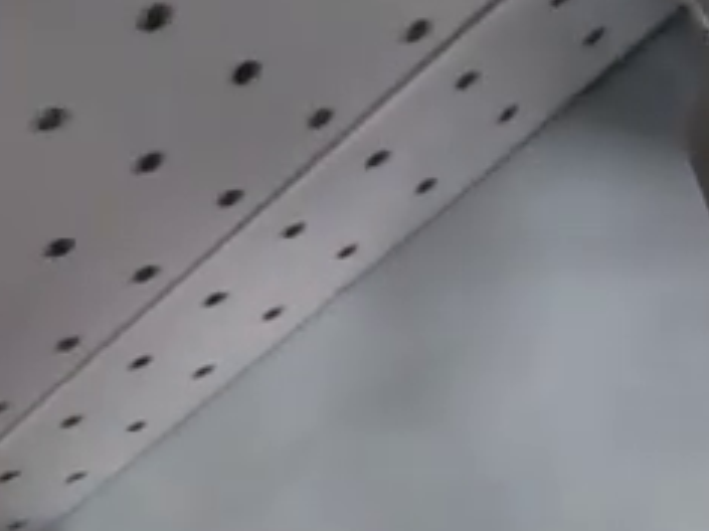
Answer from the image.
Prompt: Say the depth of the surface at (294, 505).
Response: 250 millimeters

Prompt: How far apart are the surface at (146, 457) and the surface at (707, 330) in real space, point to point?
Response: 147 millimeters

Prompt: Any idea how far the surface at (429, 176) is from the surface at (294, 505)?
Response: 88 millimeters

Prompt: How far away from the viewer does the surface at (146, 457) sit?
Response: 273 millimeters

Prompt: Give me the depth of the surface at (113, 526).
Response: 273 millimeters

